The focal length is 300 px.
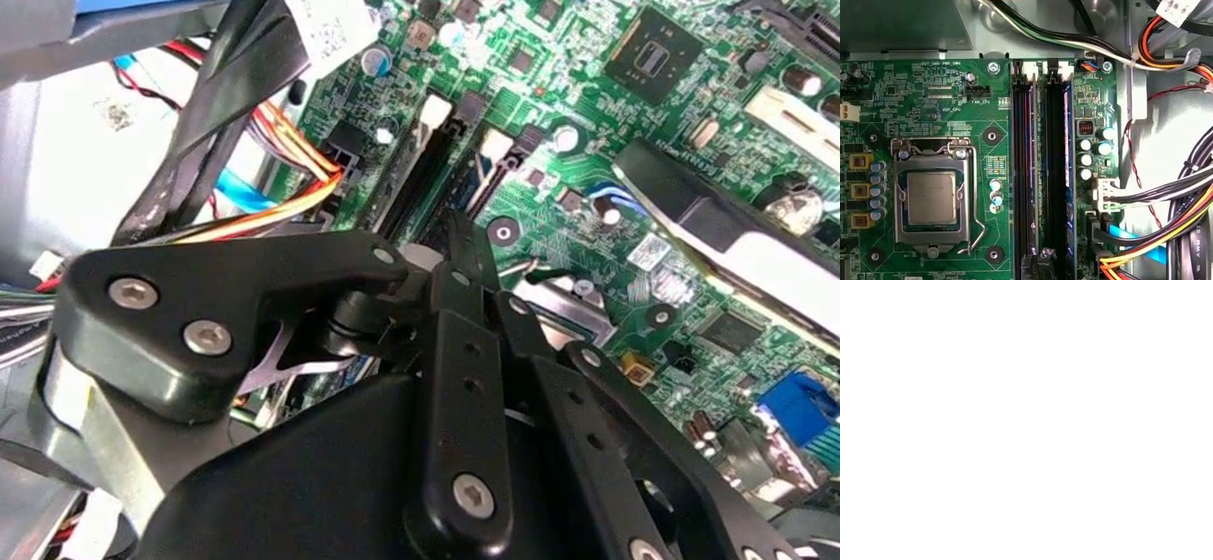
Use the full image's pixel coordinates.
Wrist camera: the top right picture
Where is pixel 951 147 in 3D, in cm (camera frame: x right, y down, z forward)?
(-4.7, 0.5, 18.6)

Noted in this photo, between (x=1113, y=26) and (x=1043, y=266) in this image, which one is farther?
(x=1113, y=26)

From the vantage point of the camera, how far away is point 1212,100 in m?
0.214

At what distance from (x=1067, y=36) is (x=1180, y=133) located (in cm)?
10.4

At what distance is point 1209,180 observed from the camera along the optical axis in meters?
0.140

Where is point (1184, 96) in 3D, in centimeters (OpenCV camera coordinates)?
(11.0, -3.0, 21.3)

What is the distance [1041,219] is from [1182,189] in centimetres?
8.2

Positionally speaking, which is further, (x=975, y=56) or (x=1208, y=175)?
(x=975, y=56)

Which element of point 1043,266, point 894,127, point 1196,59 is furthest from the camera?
point 894,127

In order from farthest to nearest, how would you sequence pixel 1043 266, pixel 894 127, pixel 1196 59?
1. pixel 894 127
2. pixel 1196 59
3. pixel 1043 266

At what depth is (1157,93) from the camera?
210mm

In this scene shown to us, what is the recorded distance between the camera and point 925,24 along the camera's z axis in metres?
0.159

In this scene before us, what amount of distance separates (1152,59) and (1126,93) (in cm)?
3.2

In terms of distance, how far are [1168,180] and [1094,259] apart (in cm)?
7.6

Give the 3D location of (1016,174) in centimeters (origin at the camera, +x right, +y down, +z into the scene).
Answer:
(-0.6, 2.1, 18.7)

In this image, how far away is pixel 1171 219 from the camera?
0.152 m

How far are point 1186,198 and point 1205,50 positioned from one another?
0.093 metres

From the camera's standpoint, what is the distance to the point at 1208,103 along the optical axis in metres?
0.214

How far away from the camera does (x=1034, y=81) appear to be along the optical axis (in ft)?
0.563

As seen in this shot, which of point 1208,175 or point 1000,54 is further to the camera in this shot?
point 1000,54

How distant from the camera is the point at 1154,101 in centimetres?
21.1

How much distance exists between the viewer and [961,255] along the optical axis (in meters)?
0.185

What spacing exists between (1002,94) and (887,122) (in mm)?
75
